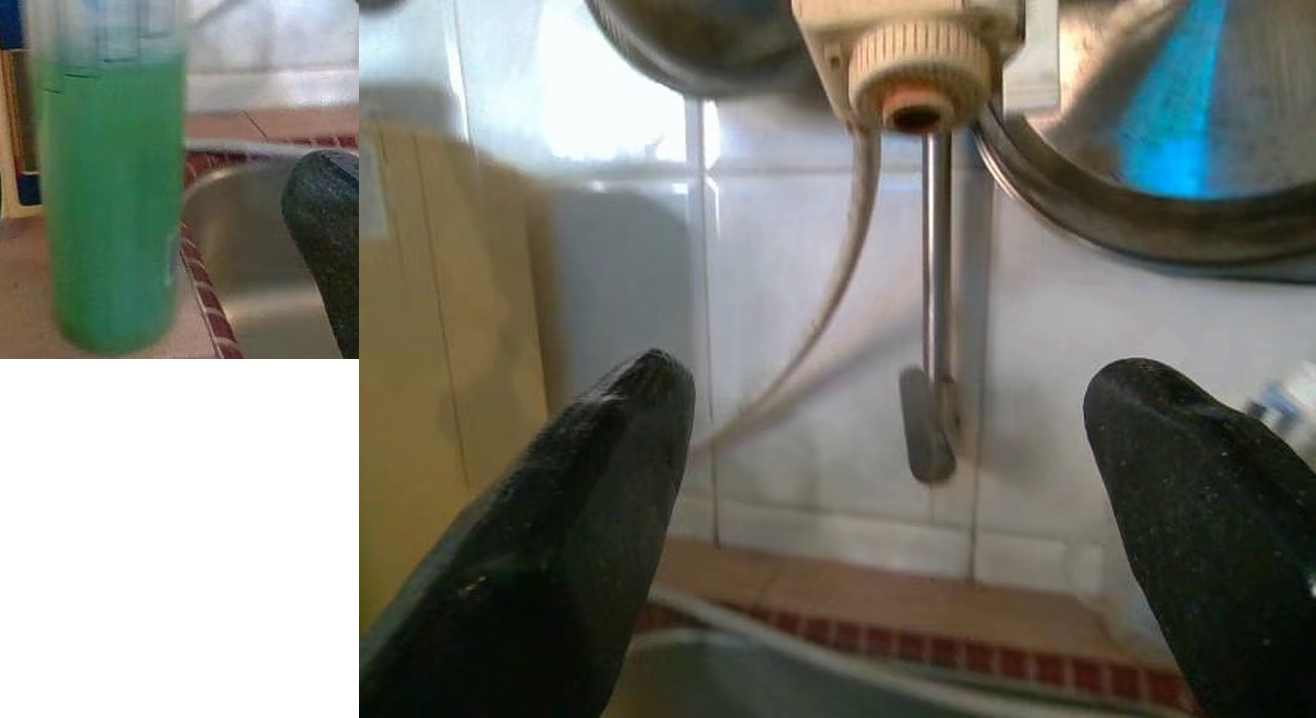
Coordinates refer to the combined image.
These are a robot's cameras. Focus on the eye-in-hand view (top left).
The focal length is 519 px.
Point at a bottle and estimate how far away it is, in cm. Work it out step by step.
Pixel: (110, 151)
Opposite edges: (33, 91), (184, 91)
Span in pixels = 184 - 33 = 151 px
Physical span ≈ 5.5 cm
Depth = focal length × physical span / span in pixels = 519 × 5.5 / 151 = 18.9 cm
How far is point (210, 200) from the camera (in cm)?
38.8
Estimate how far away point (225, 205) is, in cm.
39.7
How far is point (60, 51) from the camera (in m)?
0.175
